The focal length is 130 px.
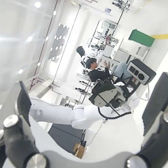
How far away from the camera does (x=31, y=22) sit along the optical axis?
5485mm

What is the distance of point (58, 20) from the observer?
21.998 ft

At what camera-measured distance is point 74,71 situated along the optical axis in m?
7.185

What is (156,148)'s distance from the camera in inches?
2.58

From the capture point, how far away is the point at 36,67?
7.099 meters

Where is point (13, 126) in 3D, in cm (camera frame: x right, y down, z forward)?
(-4.1, 2.4, 8.1)

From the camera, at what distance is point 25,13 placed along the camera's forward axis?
503.2 cm

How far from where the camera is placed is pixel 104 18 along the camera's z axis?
254.33 inches

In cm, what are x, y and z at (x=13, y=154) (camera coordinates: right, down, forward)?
(-3.5, 3.5, 7.2)

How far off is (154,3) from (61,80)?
5534 millimetres

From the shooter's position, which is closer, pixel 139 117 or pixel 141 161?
pixel 141 161

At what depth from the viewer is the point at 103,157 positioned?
287.2 cm

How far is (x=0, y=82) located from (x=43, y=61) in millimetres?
2425

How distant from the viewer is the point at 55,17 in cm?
659.3

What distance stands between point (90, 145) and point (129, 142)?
7.642ft

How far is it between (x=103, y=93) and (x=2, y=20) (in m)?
5.394

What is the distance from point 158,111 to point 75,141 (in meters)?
5.114

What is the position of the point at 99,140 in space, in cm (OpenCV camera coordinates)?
(40.3, 143.9, 357.7)

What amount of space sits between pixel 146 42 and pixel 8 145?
301.7 cm

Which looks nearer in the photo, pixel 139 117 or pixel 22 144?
pixel 22 144
